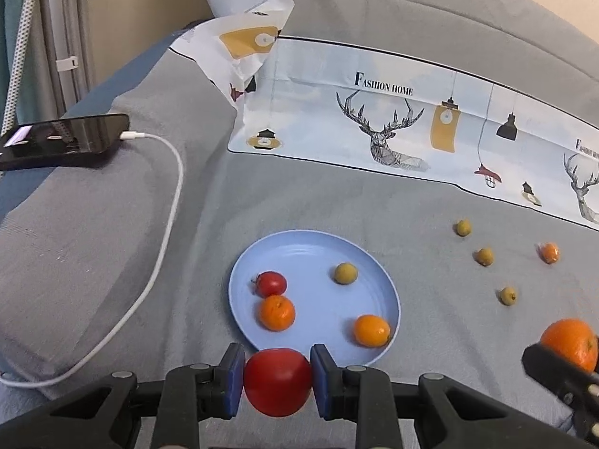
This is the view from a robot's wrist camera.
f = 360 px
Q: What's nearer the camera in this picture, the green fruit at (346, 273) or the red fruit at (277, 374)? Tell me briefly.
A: the red fruit
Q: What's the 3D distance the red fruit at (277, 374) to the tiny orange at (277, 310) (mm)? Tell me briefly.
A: About 239mm, straight-line.
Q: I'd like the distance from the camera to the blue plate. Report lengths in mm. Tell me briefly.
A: The blue plate sits about 406mm away.
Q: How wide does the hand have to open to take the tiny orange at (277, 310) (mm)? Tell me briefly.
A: Close to 38mm.
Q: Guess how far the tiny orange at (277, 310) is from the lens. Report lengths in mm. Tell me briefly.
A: Depth: 365mm.
